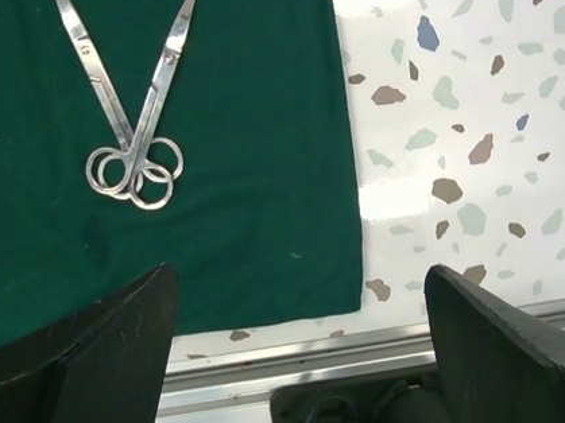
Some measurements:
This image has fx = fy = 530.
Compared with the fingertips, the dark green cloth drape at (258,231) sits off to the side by 3.0 centimetres left.
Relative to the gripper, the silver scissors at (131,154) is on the left.
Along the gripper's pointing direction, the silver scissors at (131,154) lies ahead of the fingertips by 15.4 centimetres.
